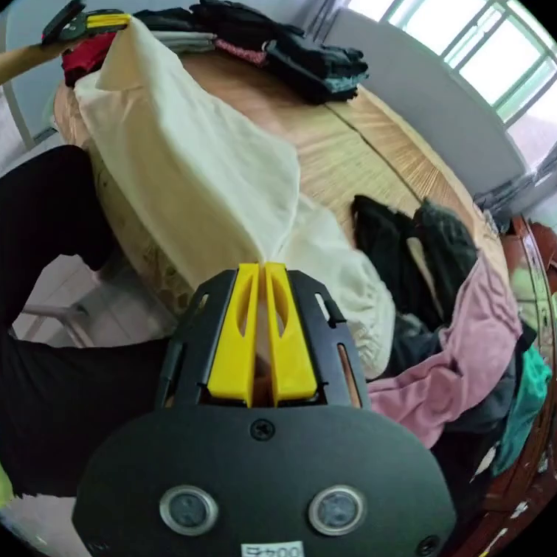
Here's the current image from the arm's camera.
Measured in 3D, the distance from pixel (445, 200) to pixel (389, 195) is 64.8 centimeters.
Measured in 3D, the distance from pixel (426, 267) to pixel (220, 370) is 64.5 centimeters.
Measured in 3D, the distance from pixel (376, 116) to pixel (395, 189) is 72.9 centimeters.
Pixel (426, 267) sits 52.1 centimeters from the camera.
